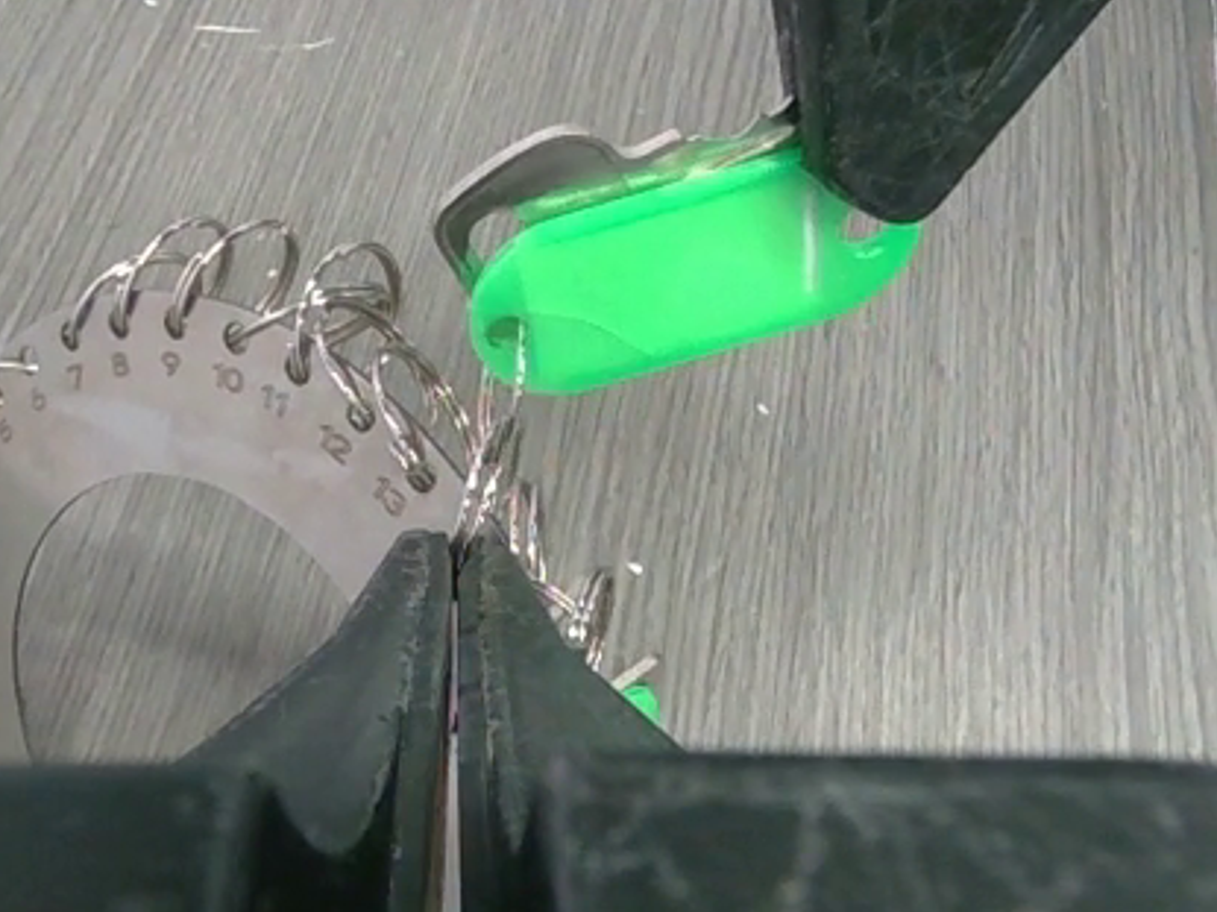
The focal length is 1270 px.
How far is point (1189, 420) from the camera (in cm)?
28.3
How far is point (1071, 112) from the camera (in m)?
0.330
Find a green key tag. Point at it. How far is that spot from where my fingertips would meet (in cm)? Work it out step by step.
Where the fingertips would meet: pixel (450, 568), depth ≈ 14.9 cm
Green key tag: pixel (684, 253), depth ≈ 12.6 cm
Forward = object depth - fingertip depth = 12.6 - 14.9 = -2.3 cm
Right of the fingertips ≈ 2.4 cm
Down from the fingertips ≈ -3.4 cm
Straight-line distance = √(forward² + right² + down²) = √((-2.3)² + 2.4² + (-3.4)²) = 4.8 cm
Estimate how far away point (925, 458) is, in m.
0.278
